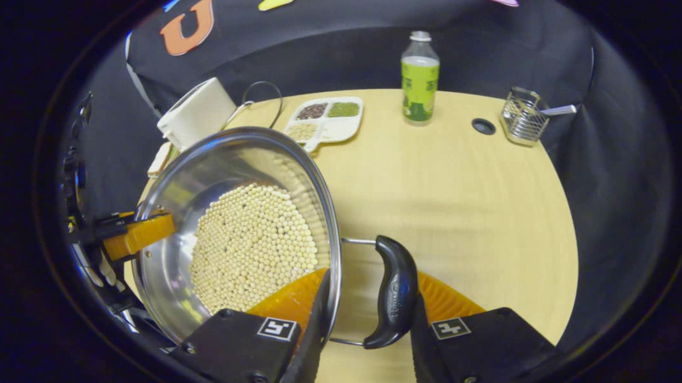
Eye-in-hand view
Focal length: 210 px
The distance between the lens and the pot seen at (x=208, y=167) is 0.21 meters.
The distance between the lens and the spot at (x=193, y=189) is 0.21 meters.
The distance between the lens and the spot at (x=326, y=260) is 0.16 meters.
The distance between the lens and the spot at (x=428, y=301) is 0.08 meters.
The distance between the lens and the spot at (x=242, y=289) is 0.16 meters.
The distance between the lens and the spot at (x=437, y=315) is 0.07 meters.
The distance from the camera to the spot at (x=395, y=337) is 0.08 meters.
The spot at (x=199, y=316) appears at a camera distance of 0.15 meters.
